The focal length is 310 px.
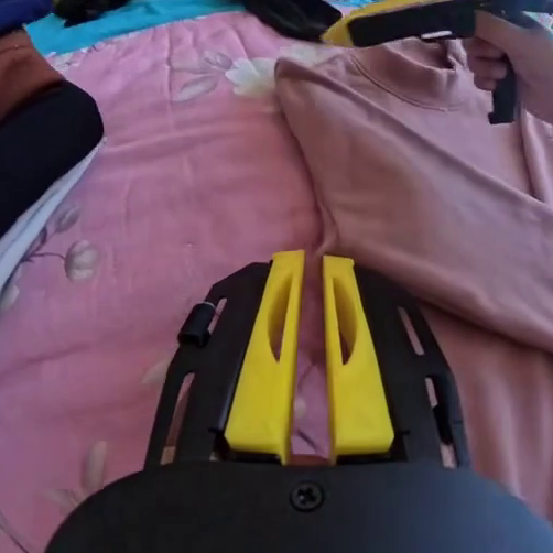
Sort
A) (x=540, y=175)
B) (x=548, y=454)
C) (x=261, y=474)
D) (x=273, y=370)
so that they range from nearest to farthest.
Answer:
1. (x=261, y=474)
2. (x=273, y=370)
3. (x=548, y=454)
4. (x=540, y=175)

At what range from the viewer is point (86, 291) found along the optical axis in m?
0.198

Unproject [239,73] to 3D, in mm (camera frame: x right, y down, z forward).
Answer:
(-47, -222, 298)

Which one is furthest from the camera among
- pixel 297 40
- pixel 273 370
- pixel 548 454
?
pixel 297 40

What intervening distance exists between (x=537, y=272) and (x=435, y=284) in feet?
0.344

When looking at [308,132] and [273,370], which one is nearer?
[273,370]

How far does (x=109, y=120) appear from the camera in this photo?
0.865ft

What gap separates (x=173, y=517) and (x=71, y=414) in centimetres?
17.1

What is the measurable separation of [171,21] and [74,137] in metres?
0.327

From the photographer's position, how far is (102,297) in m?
0.197

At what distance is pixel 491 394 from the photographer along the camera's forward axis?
0.163 meters

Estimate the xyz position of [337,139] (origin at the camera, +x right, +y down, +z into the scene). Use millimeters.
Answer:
(47, -109, 229)

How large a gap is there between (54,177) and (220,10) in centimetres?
39.2

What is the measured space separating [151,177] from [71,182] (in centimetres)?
7.2

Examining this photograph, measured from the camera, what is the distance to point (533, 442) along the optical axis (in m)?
0.150

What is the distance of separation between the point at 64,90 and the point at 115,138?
71 mm

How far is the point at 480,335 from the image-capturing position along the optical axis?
182 millimetres

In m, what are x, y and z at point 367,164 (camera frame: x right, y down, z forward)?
(0.067, -0.084, 0.217)

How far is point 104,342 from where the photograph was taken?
185mm

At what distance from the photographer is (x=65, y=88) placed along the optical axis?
187 millimetres

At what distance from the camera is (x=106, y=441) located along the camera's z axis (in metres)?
0.162

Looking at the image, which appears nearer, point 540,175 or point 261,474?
point 261,474

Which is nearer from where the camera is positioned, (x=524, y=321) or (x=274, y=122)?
(x=524, y=321)
